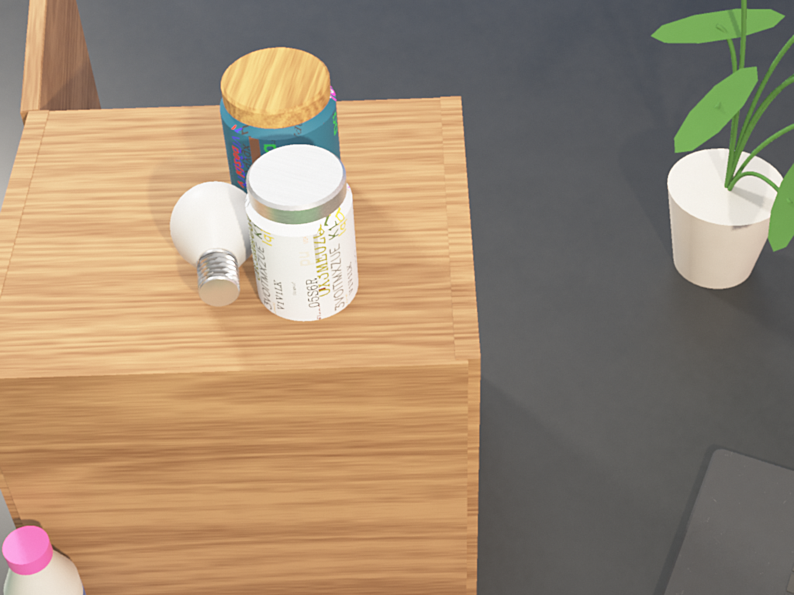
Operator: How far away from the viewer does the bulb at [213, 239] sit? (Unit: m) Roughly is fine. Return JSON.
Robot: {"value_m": 0.84}
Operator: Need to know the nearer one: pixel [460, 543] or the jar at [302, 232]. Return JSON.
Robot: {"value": "jar at [302, 232]"}
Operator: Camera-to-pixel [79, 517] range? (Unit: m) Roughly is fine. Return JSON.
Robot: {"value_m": 0.93}
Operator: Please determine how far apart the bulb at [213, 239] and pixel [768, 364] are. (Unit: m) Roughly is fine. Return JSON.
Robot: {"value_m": 0.57}
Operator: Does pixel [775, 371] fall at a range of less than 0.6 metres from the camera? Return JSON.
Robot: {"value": false}
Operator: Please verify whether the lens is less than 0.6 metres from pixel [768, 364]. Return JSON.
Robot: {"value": false}
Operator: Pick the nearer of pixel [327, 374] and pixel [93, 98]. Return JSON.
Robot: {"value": "pixel [327, 374]"}
